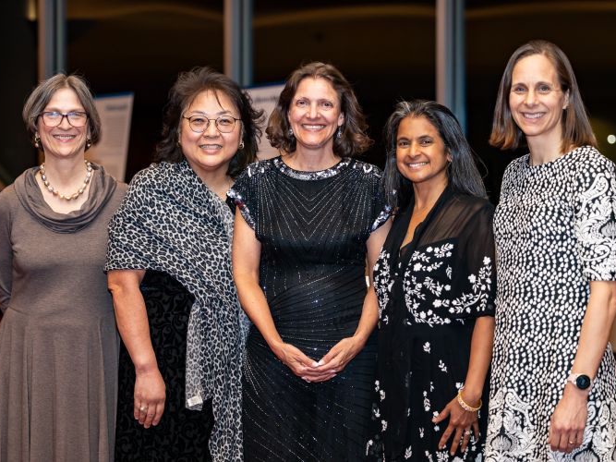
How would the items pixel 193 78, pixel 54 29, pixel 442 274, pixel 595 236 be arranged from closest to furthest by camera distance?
pixel 595 236 < pixel 442 274 < pixel 193 78 < pixel 54 29

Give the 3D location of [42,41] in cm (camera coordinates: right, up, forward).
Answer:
(-296, 212, 926)

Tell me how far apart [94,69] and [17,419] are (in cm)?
720

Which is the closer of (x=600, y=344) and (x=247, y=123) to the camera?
(x=600, y=344)

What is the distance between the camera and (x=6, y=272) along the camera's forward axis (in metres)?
3.10

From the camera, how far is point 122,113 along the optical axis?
24.8 feet

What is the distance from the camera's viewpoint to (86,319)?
115 inches

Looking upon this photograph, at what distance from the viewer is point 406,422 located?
103 inches

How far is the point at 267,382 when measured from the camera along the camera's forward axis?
2790mm

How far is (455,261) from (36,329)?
1477mm

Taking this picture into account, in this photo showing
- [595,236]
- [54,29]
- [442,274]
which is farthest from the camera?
[54,29]

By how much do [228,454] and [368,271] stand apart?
792 mm

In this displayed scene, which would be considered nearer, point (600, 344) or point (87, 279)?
point (600, 344)

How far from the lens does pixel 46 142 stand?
3024 mm

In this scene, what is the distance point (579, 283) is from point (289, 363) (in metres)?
0.97

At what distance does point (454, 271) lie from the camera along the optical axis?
2530 millimetres

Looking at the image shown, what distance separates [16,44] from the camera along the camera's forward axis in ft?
31.6

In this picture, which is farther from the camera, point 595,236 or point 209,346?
point 209,346

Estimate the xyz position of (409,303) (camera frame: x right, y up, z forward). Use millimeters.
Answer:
(316, -226, 2590)

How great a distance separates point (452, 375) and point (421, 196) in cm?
59

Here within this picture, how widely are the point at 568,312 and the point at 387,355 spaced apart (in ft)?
2.09

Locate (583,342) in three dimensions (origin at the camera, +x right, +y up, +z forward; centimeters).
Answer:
(71, -29, 215)

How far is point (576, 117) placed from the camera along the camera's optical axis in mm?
2348
